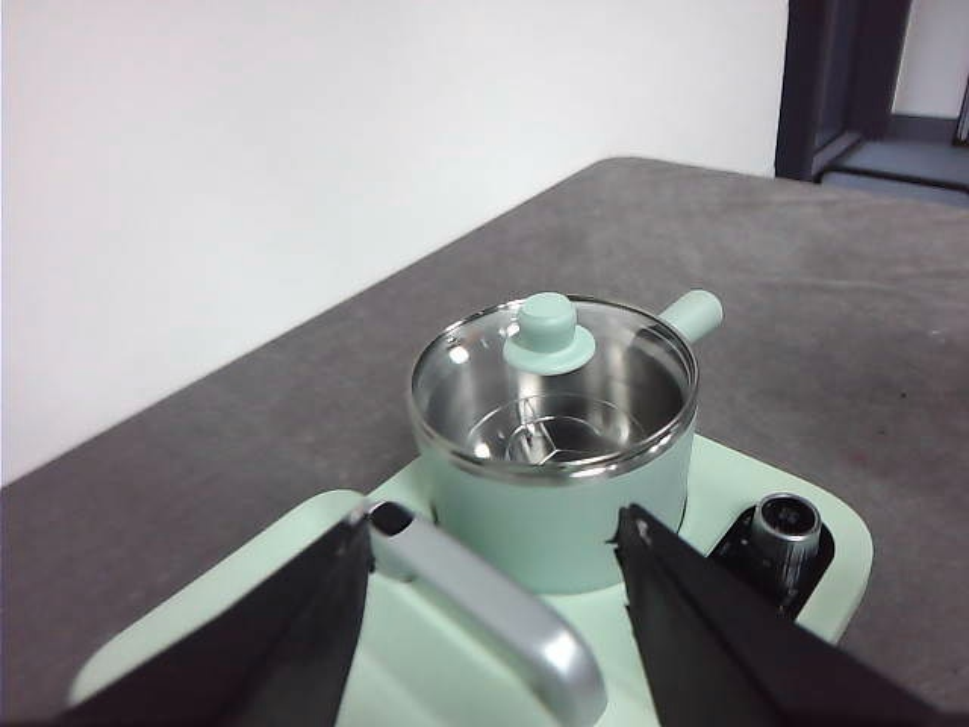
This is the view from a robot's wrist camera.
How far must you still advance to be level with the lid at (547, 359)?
22.7 centimeters

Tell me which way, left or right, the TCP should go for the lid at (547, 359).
right

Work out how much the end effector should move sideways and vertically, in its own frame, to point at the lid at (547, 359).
right by 2.6 centimeters, then down by 5.0 centimeters

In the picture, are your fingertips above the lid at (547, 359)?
no

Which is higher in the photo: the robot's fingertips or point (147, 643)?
the robot's fingertips

